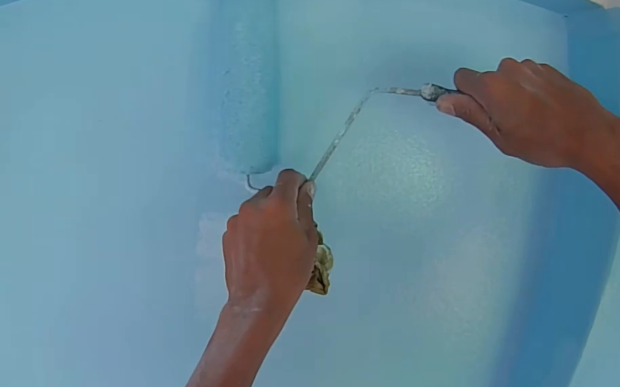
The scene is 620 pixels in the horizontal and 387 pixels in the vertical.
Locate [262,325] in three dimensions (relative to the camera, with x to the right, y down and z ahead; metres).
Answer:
(-0.035, 0.101, 0.306)

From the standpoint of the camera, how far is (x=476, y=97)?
313 mm

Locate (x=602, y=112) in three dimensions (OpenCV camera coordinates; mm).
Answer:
(206, -71, 239)

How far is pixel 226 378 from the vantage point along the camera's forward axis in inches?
10.87

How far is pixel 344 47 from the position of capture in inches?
17.75

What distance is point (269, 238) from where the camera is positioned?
0.33 metres

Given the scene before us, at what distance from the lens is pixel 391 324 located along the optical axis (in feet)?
1.68

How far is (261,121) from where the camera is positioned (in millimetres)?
410

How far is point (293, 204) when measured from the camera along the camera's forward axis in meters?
0.36

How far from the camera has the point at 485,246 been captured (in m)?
0.47

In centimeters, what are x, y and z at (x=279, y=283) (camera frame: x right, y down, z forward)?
(-2.4, 7.1, 32.2)

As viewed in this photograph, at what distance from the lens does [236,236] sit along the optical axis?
35.0 cm
